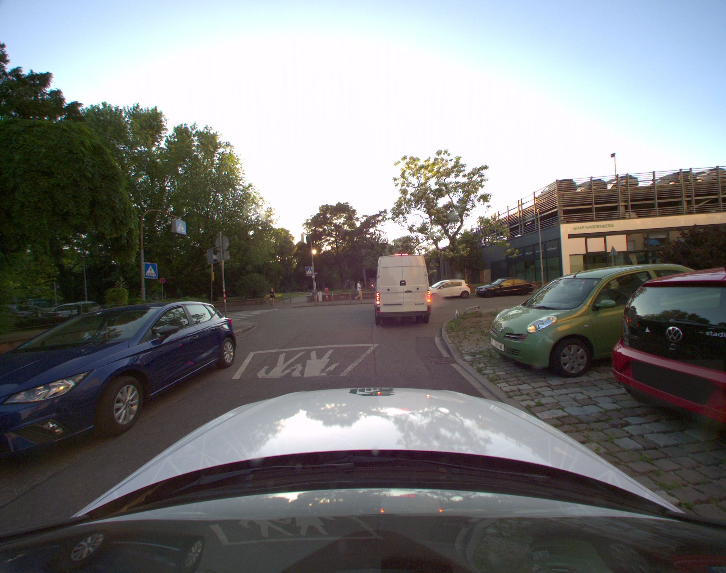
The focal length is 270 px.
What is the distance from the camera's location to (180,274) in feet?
107

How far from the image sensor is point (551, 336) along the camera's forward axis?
161 inches

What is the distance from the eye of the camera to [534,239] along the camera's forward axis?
92.6 ft

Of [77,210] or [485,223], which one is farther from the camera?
[485,223]

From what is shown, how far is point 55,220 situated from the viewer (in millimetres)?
6066

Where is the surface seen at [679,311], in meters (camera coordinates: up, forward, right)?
(-0.29, 3.01, 3.45)

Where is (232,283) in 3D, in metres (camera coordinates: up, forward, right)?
(0.14, 29.15, -14.60)

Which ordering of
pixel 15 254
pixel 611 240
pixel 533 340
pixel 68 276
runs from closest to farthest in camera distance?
pixel 533 340 → pixel 15 254 → pixel 611 240 → pixel 68 276

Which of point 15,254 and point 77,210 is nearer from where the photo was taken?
point 77,210

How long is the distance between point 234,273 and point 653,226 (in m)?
40.8

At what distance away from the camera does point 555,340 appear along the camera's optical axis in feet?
13.6

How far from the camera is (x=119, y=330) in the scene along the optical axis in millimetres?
4317

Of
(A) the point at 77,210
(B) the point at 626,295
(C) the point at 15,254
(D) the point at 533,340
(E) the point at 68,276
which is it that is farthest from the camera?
(E) the point at 68,276

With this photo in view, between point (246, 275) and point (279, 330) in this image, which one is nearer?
point (279, 330)

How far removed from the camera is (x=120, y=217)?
696cm

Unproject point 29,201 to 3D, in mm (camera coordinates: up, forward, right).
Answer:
(1738, 5719, -7124)

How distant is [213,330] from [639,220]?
3336 cm

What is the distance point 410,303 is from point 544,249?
78.5 feet

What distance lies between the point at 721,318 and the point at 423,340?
18.3ft

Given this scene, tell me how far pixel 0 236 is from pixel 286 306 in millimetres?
18890

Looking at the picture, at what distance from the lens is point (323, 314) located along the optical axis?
15.0m

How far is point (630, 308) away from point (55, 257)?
18917 millimetres

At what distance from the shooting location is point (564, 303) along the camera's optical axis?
4.54 meters
